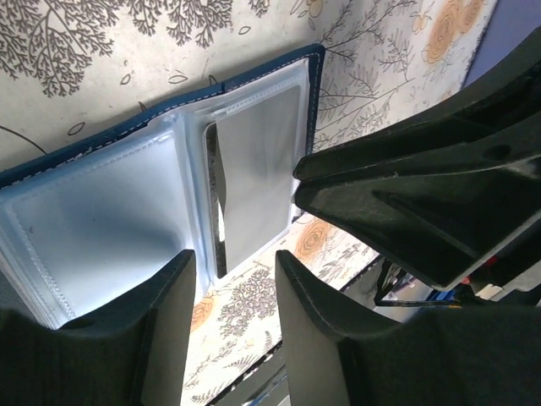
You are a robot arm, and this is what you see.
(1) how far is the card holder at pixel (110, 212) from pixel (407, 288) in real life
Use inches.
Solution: It's about 19.7 inches.
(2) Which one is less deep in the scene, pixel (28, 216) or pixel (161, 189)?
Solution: Closer: pixel (28, 216)
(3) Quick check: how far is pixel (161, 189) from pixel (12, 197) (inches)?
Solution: About 1.9 inches apart.
